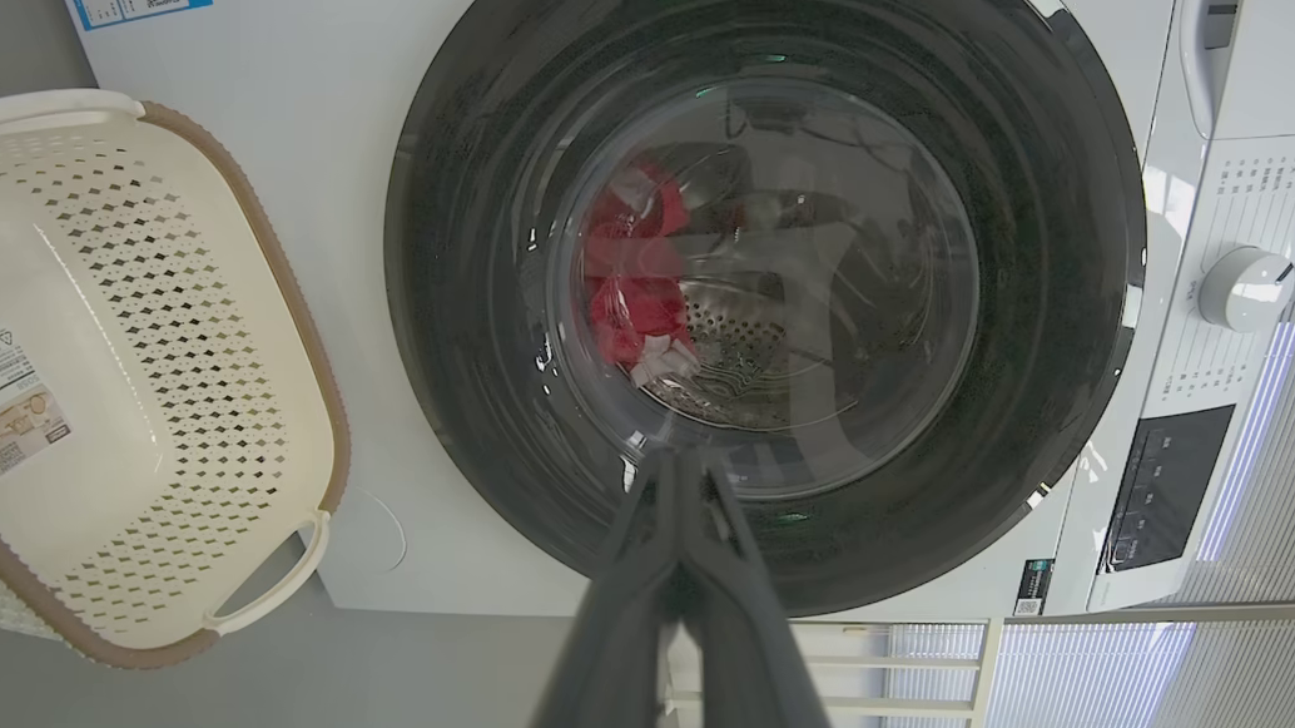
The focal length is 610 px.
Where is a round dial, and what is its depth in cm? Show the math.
Pixel: (1245, 291)
Opposite edges: (1206, 274), (1286, 303)
Size in pixels = √((1286 − 1206)² + (303 − 274)²) = 85 px
Real size ≈ 5.2 cm
Depth = focal length × real size ÷ size in pixels = 610 × 5.2 ÷ 85 = 37.3 cm
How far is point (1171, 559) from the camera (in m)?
0.467
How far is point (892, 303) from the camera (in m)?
0.423
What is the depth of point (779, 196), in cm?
42.6
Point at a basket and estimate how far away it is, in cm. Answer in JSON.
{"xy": [122, 425], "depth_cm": 40.8}
